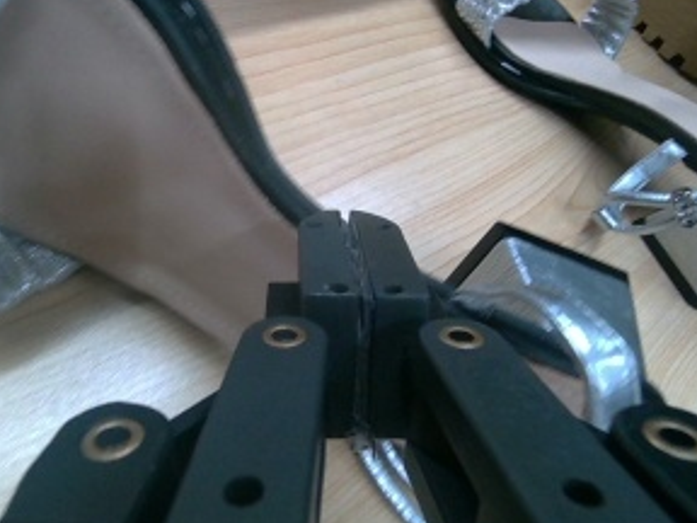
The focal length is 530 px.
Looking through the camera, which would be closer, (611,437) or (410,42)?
(611,437)

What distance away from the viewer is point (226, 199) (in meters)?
0.114

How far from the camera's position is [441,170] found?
23.3 centimetres

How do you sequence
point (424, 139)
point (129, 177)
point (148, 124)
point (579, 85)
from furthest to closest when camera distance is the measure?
1. point (579, 85)
2. point (424, 139)
3. point (129, 177)
4. point (148, 124)

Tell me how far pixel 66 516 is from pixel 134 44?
77 mm

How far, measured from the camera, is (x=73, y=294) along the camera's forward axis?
0.476 ft

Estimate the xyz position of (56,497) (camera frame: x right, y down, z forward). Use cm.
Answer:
(-2.9, 2.4, 5.0)

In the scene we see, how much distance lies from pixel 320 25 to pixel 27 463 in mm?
225

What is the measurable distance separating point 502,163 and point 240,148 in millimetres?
175

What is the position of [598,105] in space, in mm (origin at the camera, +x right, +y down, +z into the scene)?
(124, -78, 270)

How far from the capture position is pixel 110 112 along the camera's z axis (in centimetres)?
10.0

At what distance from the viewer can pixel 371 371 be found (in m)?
0.086

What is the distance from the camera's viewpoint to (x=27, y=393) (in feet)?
0.420

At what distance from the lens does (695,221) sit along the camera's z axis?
20.9 cm

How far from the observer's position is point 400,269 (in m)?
0.092

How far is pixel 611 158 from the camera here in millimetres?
289

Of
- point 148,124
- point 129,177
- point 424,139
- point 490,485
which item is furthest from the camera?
point 424,139

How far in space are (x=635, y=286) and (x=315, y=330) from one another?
0.682 feet

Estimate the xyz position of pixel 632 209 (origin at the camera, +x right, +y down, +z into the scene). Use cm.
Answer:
(11.8, -2.2, 22.7)

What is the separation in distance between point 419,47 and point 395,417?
0.240 meters

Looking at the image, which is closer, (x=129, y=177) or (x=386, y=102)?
(x=129, y=177)

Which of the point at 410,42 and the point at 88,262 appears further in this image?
the point at 410,42

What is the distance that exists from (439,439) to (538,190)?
0.198 m
